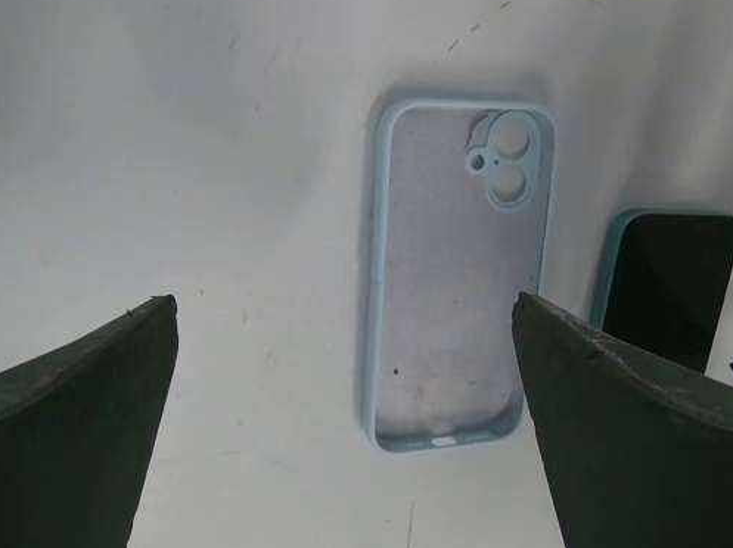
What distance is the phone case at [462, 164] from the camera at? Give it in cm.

Approximately 23.6 centimetres.

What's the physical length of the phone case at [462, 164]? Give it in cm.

Approximately 15.8 centimetres.

